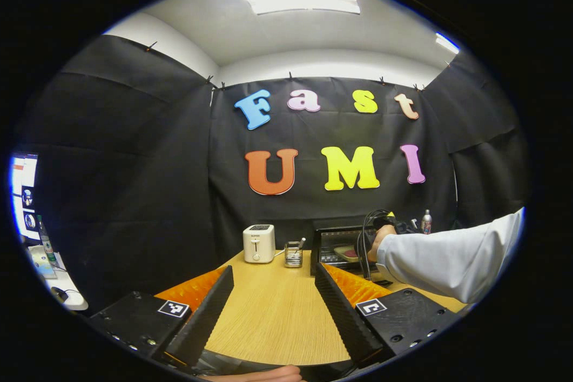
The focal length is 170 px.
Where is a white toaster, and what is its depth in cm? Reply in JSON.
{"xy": [258, 233], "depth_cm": 66.8}
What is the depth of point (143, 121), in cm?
57.5
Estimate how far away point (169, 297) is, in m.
0.074
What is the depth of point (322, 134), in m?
0.991
